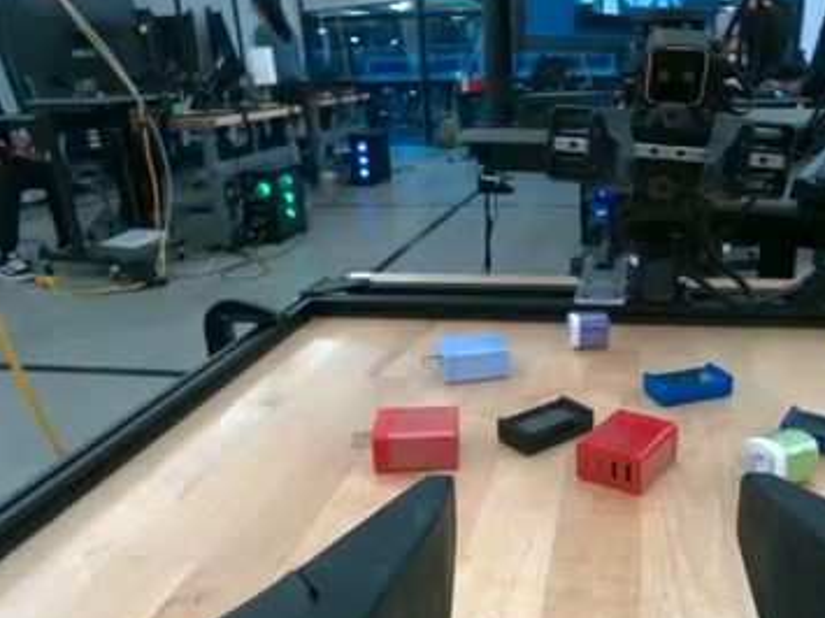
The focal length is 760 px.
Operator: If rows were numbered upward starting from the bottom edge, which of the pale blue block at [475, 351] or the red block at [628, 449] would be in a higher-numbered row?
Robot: The pale blue block
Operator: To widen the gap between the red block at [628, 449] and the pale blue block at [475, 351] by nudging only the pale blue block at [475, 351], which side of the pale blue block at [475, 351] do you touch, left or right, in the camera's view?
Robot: Right
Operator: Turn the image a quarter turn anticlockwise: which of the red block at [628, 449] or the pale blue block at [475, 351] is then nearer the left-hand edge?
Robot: The pale blue block
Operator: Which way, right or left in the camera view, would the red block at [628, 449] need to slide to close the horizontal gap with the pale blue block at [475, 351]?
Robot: Left
